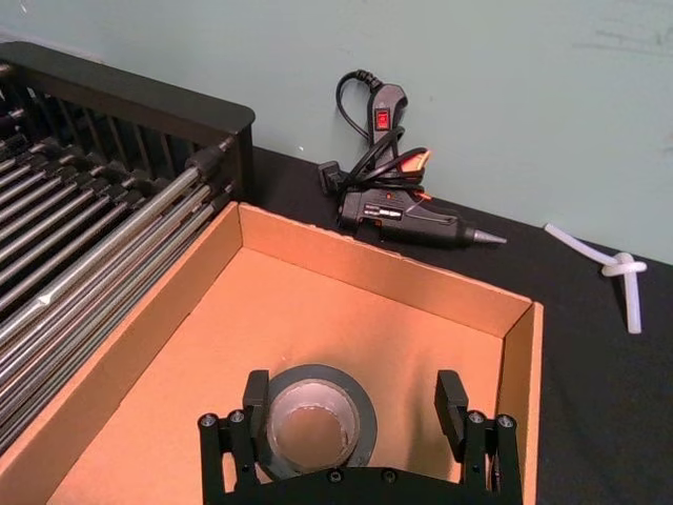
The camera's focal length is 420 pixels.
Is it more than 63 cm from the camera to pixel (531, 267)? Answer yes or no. no
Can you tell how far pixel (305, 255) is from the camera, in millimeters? roughly 280 mm
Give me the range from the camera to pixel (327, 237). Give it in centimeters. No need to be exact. roughly 26 cm
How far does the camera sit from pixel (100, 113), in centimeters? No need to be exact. roughly 30 cm
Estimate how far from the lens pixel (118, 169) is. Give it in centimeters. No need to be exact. roughly 32 cm
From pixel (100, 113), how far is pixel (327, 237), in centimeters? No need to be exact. roughly 19 cm
